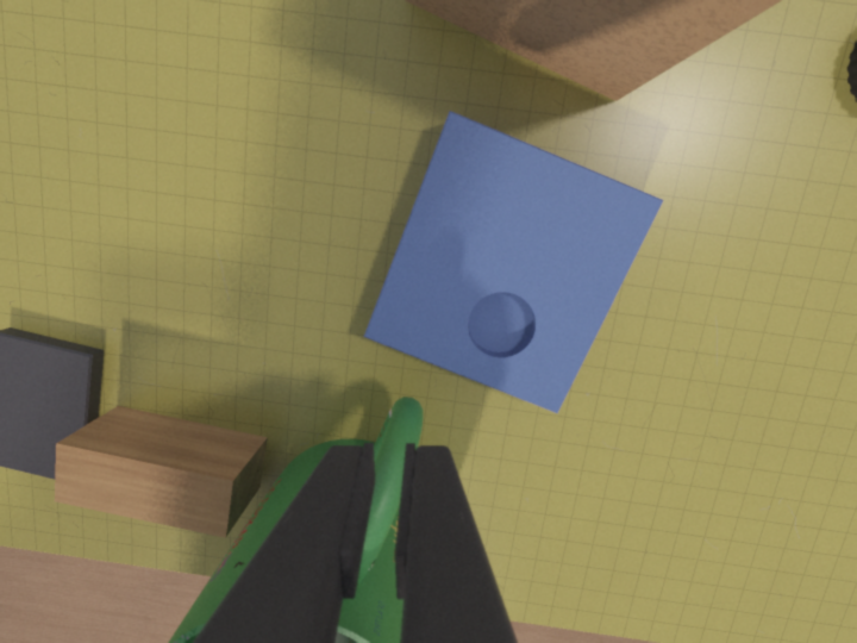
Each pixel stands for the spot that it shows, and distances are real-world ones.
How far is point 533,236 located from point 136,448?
161 millimetres
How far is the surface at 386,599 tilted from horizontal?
90°
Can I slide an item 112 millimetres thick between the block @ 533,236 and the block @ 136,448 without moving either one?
no
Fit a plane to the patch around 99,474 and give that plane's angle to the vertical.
90°
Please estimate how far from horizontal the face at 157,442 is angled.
90°
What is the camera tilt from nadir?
14°
